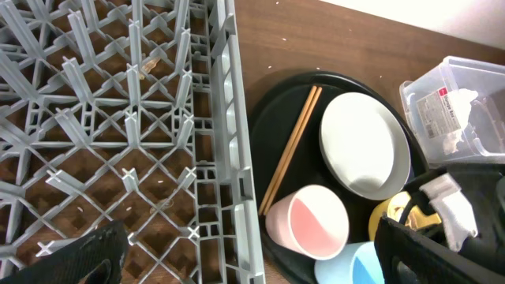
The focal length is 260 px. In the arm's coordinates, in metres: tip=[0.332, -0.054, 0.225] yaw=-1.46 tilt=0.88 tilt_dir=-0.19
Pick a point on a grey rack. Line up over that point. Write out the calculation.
Grey rack: pixel (50, 99)
Spot straight below the gripper: (186, 237)
Error right in the picture ≈ -0.164 m
Error up in the picture ≈ 0.143 m
Picture right, in the arm's axes = (cos(yaw), sin(yaw)) = (cos(-1.46), sin(-1.46)) = (0.111, -0.994)
Picture up, in the arm's axes = (-sin(yaw), cos(yaw)) = (0.994, 0.111)
Move = error right · picture right + error up · picture up = -0.164 · (0.111, -0.994) + 0.143 · (0.994, 0.111) = (0.124, 0.179) m
Target = tip + move = (0.332, -0.054) + (0.124, 0.179) = (0.456, 0.125) m
Length of the move = √(0.124² + 0.179²) = 0.218 m
Already lined up (within 0.02 m)? 0.218 ≥ 0.02, so no
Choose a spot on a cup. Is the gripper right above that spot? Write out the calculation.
Cup: pixel (308, 220)
Spot straight below the gripper: (186, 237)
Error right in the picture ≈ 0.139 m
Error up in the picture ≈ 0.022 m
Picture right, in the arm's axes = (cos(yaw), sin(yaw)) = (cos(-1.46), sin(-1.46)) = (0.111, -0.994)
Picture up, in the arm's axes = (-sin(yaw), cos(yaw)) = (0.994, 0.111)
Move = error right · picture right + error up · picture up = 0.139 · (0.111, -0.994) + 0.022 · (0.994, 0.111) = (0.037, -0.136) m
Target = tip + move = (0.332, -0.054) + (0.037, -0.136) = (0.369, -0.190) m
Length of the move = √(0.037² + (-0.136)²) = 0.141 m
Lined up (within 0.02 m)? 0.141 ≥ 0.02, so no
